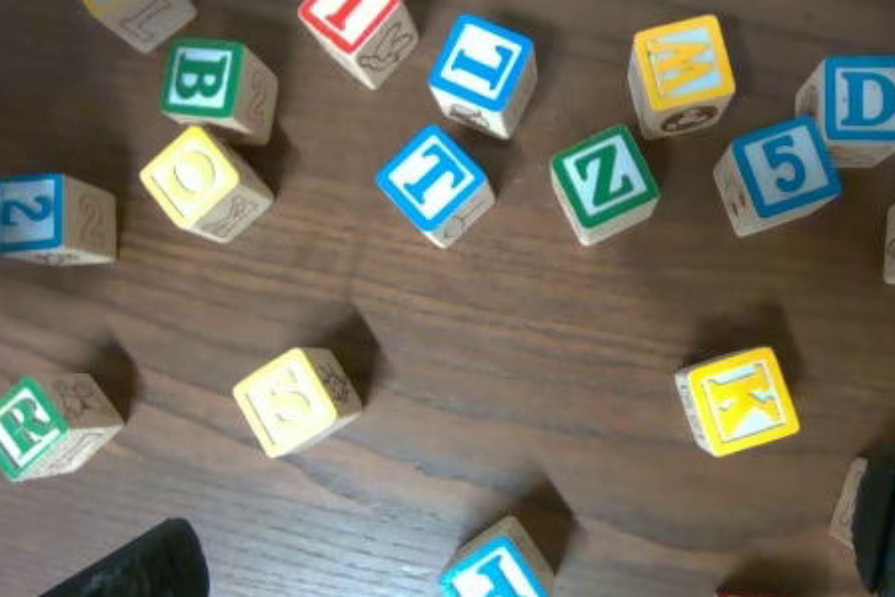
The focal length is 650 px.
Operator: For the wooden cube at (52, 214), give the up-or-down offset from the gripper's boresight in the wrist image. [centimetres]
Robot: up by 0.6
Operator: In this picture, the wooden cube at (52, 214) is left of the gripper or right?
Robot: left
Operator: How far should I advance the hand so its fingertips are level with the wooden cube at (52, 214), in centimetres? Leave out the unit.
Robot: 16.5
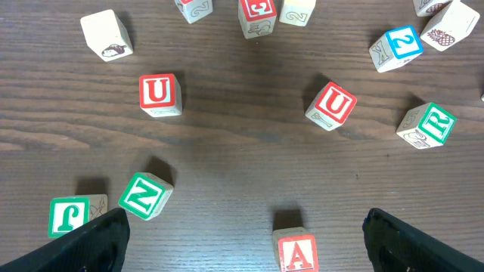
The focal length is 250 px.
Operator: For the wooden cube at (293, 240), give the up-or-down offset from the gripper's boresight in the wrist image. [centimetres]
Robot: down by 8.9
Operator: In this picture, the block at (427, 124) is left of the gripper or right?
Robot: right
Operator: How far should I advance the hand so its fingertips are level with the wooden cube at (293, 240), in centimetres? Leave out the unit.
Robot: 6.9
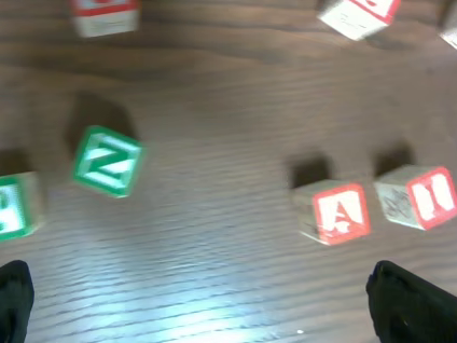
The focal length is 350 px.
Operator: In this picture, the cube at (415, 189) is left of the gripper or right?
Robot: right
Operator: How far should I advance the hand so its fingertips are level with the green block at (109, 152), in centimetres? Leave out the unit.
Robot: 8.8
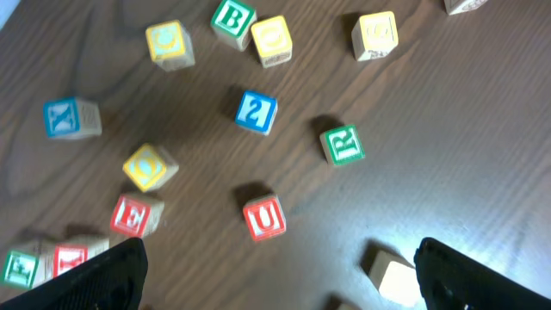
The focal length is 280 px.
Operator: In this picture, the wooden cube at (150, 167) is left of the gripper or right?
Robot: left
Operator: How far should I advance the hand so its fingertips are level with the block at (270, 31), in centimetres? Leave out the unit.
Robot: 19.2
